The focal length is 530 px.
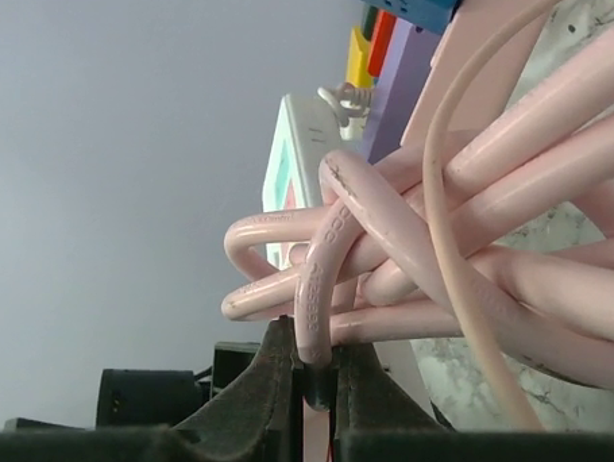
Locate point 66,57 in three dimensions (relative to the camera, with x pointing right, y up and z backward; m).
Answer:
(-0.335, 0.241, -0.780)

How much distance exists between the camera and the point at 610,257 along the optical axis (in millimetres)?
86

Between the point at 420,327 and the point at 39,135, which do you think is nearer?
the point at 420,327

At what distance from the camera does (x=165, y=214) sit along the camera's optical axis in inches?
31.56

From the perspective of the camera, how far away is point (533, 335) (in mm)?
80

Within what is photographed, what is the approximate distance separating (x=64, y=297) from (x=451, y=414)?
608 millimetres

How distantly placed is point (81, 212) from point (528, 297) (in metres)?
0.799

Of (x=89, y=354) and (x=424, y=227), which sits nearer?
(x=424, y=227)

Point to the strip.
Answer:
(280,166)

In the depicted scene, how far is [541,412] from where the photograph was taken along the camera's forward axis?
0.932 ft

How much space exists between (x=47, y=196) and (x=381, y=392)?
0.802 m

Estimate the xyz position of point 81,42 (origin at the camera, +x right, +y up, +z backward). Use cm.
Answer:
(-31.4, 26.2, -78.0)

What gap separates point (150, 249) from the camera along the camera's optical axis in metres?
0.804

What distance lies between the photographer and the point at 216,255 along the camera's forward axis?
2.659ft

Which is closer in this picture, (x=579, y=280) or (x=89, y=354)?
(x=579, y=280)

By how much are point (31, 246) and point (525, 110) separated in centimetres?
83.6

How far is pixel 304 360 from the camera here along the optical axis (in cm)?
10.9

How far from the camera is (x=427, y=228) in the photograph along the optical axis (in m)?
0.087
